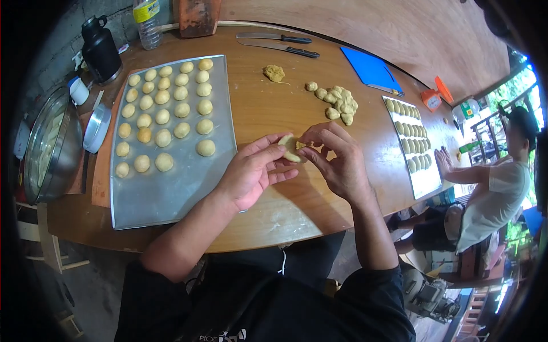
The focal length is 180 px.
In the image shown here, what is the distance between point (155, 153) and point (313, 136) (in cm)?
33.4

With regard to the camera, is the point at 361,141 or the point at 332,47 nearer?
the point at 361,141

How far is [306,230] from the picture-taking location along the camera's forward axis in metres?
0.39

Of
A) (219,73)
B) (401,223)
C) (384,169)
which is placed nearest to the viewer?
(219,73)

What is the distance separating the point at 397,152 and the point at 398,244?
182.9 cm

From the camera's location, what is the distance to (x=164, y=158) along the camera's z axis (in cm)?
29.3

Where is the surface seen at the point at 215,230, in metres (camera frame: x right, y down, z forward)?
(-0.108, 0.096, 0.261)

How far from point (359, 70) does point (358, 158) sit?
627mm

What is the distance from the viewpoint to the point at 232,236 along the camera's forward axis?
13.69 inches

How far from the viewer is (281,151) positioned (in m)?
0.28

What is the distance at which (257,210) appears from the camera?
37.0 centimetres

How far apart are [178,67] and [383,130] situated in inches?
28.44

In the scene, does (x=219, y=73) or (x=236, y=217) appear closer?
(x=236, y=217)

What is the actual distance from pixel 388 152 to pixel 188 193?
2.064 ft

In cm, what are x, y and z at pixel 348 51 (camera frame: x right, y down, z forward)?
(32.4, -58.4, 65.9)

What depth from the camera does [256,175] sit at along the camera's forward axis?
25.8 cm

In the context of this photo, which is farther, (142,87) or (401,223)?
(401,223)

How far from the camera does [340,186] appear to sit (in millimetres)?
259

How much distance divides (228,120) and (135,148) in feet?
0.78

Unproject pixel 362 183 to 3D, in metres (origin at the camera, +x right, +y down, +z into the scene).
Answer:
(0.125, 0.018, 0.255)

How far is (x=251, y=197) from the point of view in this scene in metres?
0.28

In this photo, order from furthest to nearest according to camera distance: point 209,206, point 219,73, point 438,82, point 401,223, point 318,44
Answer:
point 401,223 > point 438,82 > point 318,44 > point 219,73 > point 209,206

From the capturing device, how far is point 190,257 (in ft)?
0.80
